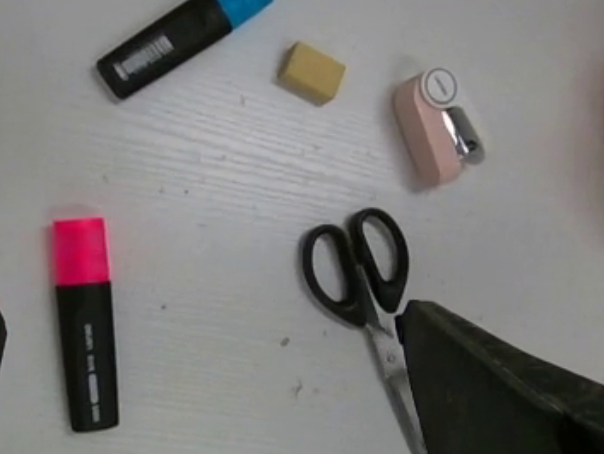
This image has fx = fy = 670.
Suppose you drive the end effector forward by 0.1m. Would you still come up short of the blue-capped black marker?
Answer:
Yes
Side offset from my fingertips to the cream eraser at pixel (312, 72)? No need to be exact. Tell me briefly.
Answer:
About 0.05m right, I think.
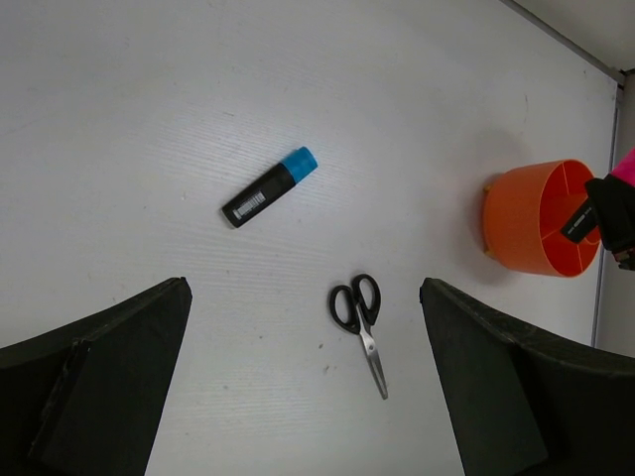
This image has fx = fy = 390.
Suppose you drive the end effector forward by 0.08m. Would you still come up short of the blue-capped black marker?
Answer:
Yes
Side offset from my fingertips to the scissors? No need to be exact. Tell me briefly.
Answer:
About 0.05m right, I think.
